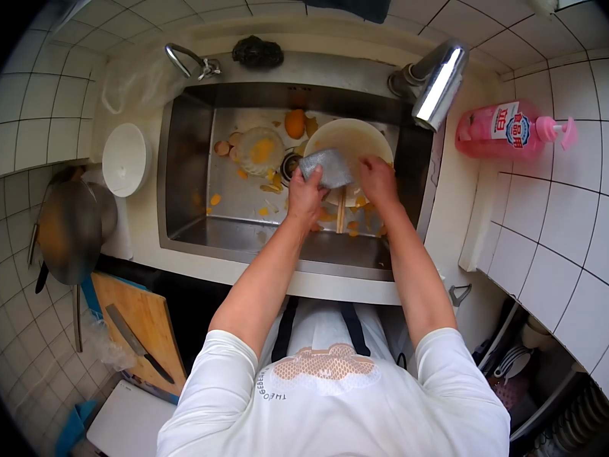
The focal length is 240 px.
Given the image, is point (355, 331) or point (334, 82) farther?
point (355, 331)

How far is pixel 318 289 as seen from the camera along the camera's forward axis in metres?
0.485

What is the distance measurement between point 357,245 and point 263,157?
353 millimetres

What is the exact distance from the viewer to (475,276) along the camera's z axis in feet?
1.434

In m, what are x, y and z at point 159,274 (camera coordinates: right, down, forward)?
(-0.354, 0.106, 0.483)

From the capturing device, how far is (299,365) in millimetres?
264

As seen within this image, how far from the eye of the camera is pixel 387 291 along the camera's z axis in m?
0.463

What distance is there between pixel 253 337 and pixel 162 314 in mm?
326

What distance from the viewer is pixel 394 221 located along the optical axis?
37.8cm

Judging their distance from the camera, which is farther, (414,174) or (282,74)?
(414,174)

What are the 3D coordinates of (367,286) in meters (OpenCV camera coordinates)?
(0.132, 0.121, 0.466)

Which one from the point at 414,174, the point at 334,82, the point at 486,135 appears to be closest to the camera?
the point at 486,135

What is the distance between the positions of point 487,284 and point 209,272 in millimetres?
690

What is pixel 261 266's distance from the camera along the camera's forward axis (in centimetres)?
34.5

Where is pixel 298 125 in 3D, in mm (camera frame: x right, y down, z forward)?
(-17, -259, 549)

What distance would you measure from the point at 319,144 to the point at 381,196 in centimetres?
20.0

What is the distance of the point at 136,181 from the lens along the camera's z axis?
1.261 ft

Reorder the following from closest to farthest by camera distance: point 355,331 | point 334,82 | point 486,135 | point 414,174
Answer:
point 486,135, point 334,82, point 355,331, point 414,174

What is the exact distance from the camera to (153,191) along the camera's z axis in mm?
450

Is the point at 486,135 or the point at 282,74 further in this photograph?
the point at 282,74

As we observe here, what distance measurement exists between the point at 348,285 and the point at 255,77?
46.0 cm

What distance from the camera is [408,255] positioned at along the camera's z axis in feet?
1.165

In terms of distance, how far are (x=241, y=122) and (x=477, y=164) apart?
58.5cm
